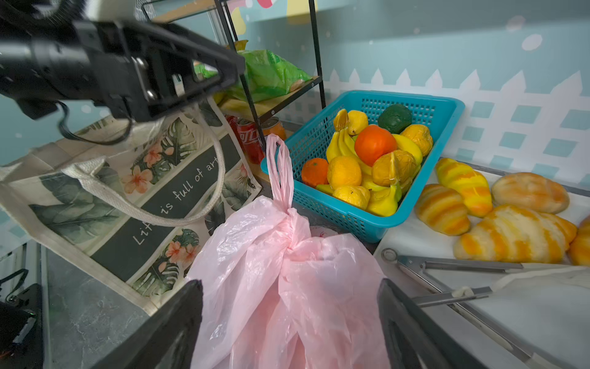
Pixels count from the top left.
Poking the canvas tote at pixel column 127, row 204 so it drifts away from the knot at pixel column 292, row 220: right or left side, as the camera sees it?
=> right
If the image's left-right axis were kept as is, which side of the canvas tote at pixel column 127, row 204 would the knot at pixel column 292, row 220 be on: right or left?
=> right
